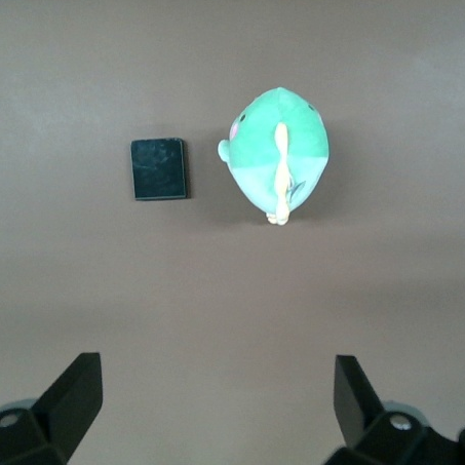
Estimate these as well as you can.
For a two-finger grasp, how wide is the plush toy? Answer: Approximately 10.5 centimetres.
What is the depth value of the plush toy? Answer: Approximately 37.5 centimetres.
